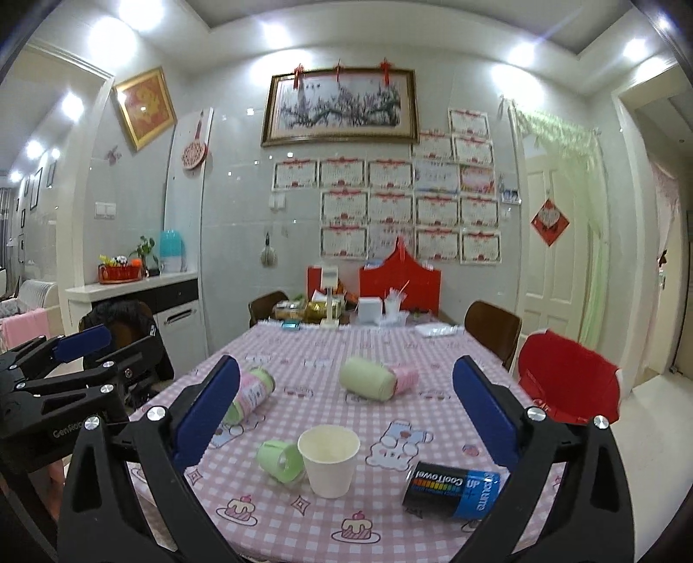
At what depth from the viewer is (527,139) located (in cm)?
130.7

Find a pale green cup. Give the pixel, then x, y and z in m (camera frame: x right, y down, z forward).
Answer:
[368, 383], at (0.048, 0.195, 0.498)

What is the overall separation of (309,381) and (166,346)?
44.80 inches

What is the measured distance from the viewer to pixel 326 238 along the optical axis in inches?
59.18

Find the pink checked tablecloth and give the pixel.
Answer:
(329, 533)

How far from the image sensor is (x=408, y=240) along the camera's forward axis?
57.46 inches

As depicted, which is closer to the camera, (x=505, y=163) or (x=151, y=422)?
(x=151, y=422)

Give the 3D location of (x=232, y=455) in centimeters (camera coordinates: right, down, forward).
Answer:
(-17.1, 26.4, 32.2)

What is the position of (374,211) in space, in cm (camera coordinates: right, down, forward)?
(17.0, -40.0, 145.9)

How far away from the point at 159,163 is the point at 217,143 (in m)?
0.462

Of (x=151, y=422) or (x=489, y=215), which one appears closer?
(x=151, y=422)

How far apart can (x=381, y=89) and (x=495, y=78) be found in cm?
88.1

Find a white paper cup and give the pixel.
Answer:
(329, 459)

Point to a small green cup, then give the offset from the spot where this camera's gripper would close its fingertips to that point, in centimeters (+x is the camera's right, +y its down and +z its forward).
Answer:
(280,461), offset (-8.1, 18.4, 14.3)

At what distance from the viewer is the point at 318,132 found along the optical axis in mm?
1419

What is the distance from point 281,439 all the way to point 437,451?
0.833 ft

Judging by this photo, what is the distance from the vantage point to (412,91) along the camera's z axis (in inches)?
51.90

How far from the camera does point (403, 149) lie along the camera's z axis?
1394 millimetres

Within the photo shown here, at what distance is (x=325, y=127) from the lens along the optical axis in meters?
1.410

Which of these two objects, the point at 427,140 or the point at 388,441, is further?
the point at 427,140

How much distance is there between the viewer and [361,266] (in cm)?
150.3
